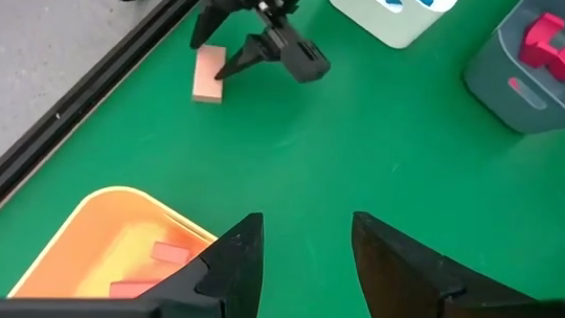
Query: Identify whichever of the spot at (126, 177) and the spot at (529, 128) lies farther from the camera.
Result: spot at (529, 128)
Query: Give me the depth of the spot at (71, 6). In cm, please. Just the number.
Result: 127.6
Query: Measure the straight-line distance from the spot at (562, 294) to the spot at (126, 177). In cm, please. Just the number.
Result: 49.1
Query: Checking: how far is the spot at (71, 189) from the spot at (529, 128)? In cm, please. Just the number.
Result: 50.3
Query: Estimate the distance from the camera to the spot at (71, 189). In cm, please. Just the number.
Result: 31.4
